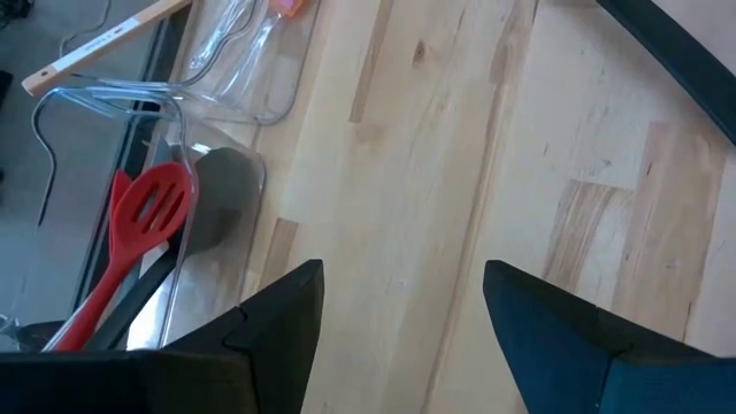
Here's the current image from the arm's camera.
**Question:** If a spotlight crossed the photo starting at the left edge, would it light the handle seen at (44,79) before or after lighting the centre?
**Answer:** before

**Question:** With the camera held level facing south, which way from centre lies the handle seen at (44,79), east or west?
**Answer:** east

